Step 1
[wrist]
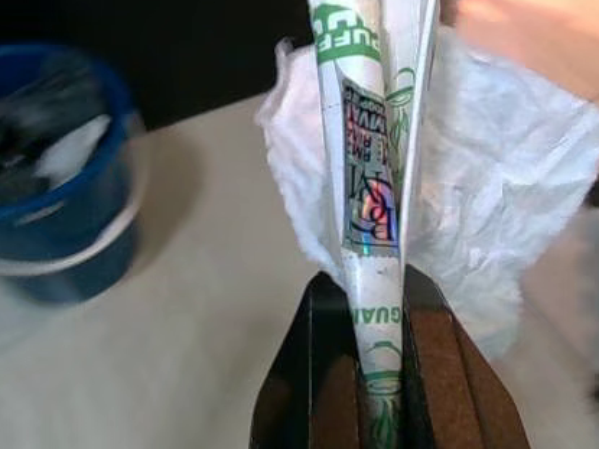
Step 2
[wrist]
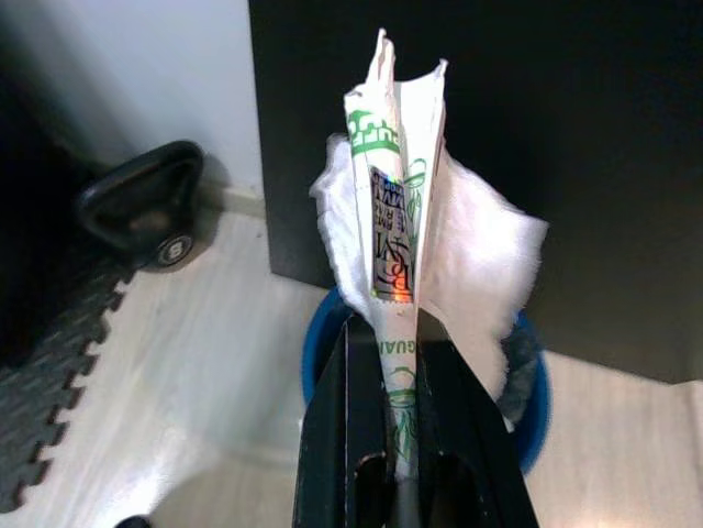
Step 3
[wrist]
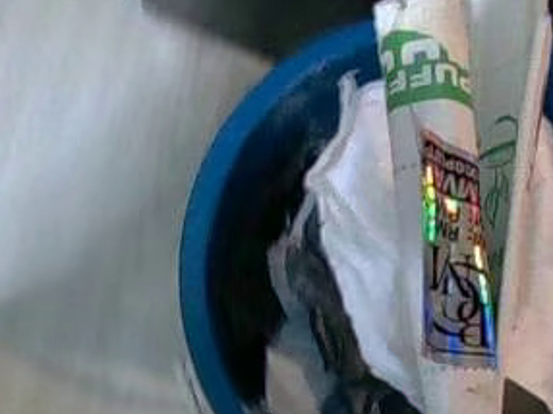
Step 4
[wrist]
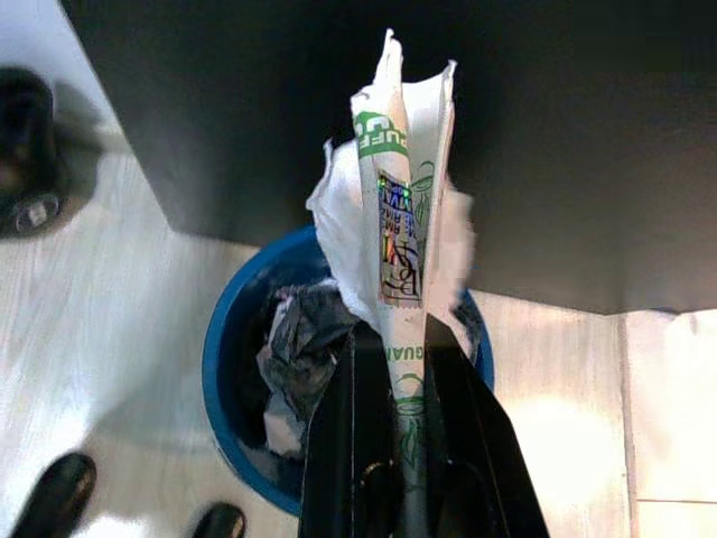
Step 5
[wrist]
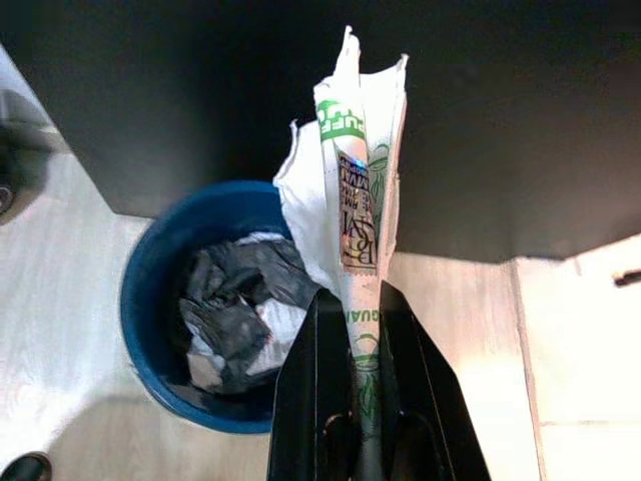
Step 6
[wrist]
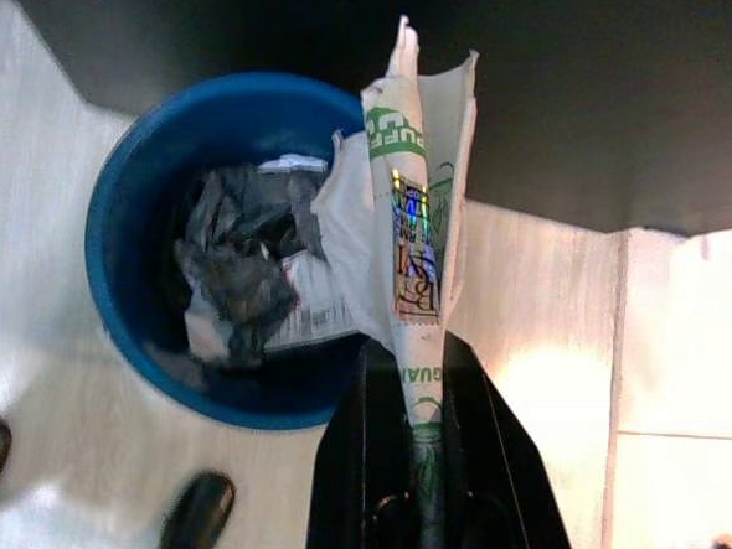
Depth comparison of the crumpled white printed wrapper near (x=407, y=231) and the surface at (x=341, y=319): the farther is the surface at (x=341, y=319).
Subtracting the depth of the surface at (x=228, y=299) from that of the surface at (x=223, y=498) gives 144 mm.
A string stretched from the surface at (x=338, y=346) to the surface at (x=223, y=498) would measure 288 mm.
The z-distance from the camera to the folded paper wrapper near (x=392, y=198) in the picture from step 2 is 94 mm.
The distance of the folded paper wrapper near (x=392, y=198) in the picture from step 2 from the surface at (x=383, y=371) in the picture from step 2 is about 36 mm.
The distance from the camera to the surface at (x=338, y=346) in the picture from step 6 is 502 mm.
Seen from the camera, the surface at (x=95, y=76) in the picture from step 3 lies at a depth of 693 mm.
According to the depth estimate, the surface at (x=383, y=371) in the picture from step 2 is 78 mm from the camera.
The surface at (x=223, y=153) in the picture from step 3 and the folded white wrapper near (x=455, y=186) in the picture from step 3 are 325 mm apart.
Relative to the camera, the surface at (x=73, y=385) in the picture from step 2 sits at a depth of 722 mm.
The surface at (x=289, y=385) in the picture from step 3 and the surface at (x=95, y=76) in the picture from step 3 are 322 mm apart.
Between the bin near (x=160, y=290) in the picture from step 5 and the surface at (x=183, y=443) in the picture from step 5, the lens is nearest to the bin near (x=160, y=290) in the picture from step 5.
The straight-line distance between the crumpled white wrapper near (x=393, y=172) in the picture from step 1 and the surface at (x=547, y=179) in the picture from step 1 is 44 mm.
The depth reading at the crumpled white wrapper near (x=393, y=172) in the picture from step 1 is 91 mm.
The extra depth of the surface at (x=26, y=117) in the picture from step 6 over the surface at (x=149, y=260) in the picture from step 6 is 131 mm.
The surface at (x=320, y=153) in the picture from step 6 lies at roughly 523 mm from the camera.
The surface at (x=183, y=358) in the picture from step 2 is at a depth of 763 mm.
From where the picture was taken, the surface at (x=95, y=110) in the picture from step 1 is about 791 mm away.
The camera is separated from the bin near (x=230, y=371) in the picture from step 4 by 488 mm.
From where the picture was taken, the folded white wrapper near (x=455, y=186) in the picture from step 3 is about 92 mm away.
